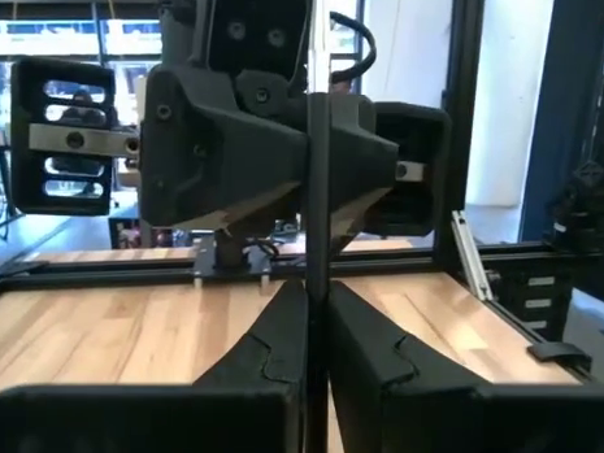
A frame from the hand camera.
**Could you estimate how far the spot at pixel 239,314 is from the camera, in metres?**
0.576 metres

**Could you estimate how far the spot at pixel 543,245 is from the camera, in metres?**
0.783 metres

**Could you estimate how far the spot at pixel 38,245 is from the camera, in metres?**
3.127 metres

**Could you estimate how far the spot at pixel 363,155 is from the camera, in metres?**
0.121 metres

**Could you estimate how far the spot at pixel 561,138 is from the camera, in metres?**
2.574 metres

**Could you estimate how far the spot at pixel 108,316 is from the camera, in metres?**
0.563 metres

